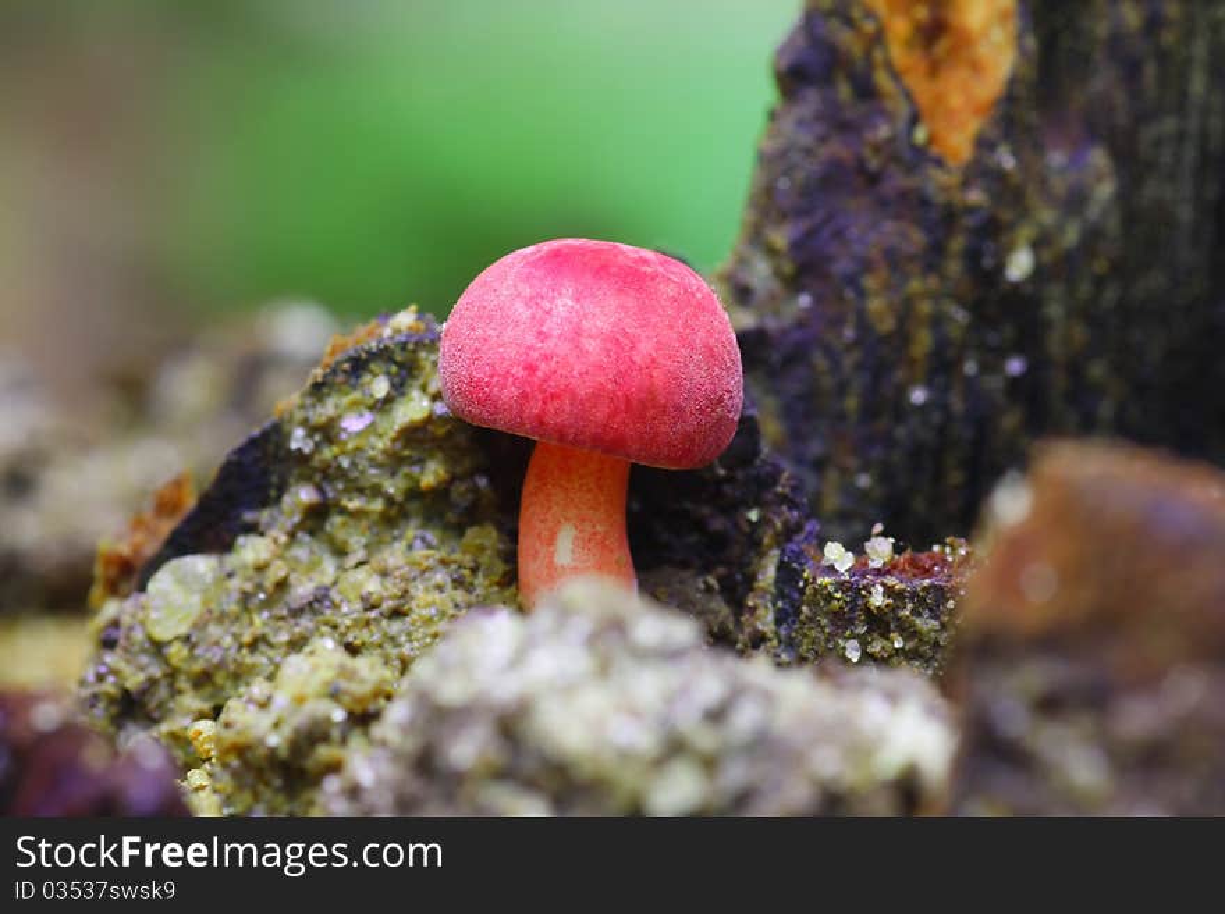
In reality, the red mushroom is 2.5 cm wide.
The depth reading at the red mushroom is 14.4 cm.
